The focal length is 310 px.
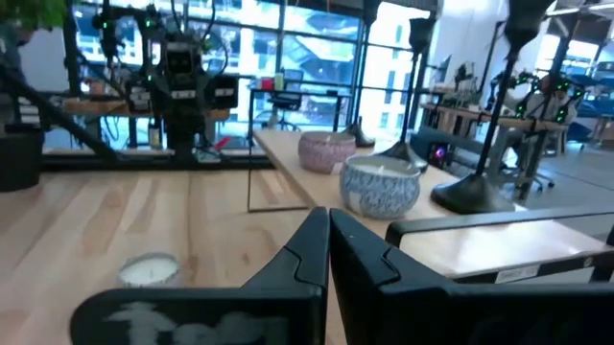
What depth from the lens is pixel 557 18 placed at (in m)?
3.995

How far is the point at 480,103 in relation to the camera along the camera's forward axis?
11.532 ft

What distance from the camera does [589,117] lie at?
15.503 feet

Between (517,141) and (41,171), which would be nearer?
(41,171)

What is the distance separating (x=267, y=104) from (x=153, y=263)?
3.800 meters

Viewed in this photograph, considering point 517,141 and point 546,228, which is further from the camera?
point 517,141

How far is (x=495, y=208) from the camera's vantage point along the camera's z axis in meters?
0.256

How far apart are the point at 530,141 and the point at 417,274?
3943mm

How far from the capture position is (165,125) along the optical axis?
0.688m

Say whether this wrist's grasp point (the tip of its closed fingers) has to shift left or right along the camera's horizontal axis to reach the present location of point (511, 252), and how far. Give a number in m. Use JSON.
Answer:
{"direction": "right", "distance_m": 0.129}

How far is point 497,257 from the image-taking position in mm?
200

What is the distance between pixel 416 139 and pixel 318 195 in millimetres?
3486

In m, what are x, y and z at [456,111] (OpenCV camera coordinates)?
(1.555, -0.620, 3.185)

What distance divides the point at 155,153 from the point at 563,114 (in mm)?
3886

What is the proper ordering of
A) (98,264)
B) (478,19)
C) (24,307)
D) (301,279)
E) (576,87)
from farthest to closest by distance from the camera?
(478,19), (576,87), (98,264), (24,307), (301,279)

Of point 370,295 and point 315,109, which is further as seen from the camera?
point 315,109

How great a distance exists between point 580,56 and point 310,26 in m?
3.721

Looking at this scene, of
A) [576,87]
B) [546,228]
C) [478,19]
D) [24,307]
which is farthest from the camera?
[478,19]

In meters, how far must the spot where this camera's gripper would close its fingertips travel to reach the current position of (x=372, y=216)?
0.129

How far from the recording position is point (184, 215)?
20.34 inches

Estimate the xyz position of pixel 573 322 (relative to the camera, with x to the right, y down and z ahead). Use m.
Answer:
(0.030, 0.017, 0.035)

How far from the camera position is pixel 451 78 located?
14.378ft

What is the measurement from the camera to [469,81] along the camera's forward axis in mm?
3667

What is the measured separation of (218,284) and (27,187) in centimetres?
44.3

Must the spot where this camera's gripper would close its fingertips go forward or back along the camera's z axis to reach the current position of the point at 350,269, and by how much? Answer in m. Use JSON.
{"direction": "back", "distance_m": 0.031}

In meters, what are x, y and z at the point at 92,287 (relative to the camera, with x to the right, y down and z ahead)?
(-0.231, 0.126, 0.336)

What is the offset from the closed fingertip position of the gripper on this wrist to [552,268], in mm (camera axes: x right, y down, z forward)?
(157, 47, 99)
